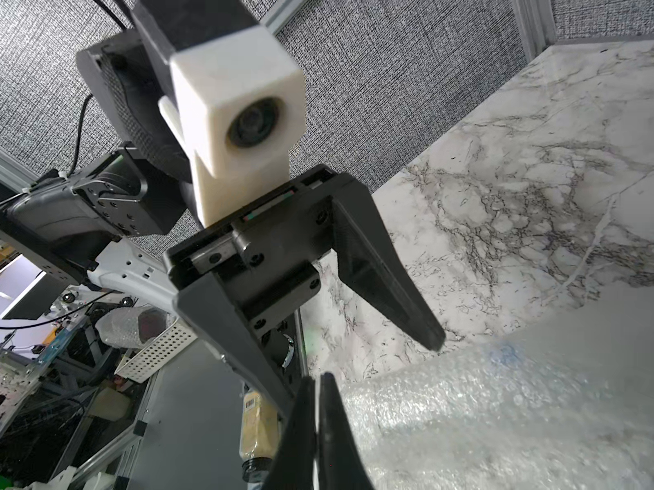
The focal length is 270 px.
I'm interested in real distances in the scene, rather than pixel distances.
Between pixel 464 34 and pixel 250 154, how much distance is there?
75.4 centimetres

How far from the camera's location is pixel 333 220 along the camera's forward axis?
14.8 centimetres

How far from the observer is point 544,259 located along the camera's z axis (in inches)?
13.85

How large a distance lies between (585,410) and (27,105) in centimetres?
100.6

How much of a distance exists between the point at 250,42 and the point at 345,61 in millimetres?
636

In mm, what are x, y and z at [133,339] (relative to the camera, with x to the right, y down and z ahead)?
(-591, 270, 814)

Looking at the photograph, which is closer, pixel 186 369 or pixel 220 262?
pixel 220 262

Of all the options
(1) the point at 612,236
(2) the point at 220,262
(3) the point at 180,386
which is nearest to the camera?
(2) the point at 220,262

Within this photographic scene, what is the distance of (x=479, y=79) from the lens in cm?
67.3

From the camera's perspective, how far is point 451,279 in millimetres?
417

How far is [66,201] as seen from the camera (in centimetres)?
24.8

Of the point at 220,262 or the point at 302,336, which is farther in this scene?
the point at 302,336

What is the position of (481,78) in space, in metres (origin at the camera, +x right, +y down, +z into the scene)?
(0.371, -0.375, 0.673)

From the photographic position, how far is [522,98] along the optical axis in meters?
0.561

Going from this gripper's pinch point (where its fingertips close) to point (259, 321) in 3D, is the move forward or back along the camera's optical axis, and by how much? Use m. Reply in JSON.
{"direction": "forward", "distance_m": 0.057}

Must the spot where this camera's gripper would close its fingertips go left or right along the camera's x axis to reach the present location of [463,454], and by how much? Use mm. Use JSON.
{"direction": "right", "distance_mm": 140}

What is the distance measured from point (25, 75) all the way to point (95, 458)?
2.996ft

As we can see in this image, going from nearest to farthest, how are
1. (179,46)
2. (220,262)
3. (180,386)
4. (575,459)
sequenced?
(179,46) < (220,262) < (575,459) < (180,386)

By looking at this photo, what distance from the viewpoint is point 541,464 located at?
0.824 feet

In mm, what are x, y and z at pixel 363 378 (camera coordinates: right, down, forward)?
(51, 181, 409)

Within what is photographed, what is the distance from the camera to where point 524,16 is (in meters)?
0.583

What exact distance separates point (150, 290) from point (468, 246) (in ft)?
1.517

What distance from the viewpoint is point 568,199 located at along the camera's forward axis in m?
0.377

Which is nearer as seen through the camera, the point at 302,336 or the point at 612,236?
the point at 612,236

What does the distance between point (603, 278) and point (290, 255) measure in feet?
1.145

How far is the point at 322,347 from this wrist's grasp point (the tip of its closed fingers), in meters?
0.418

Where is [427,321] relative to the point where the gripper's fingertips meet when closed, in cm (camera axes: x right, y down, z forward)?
(4.7, -1.8, 2.4)
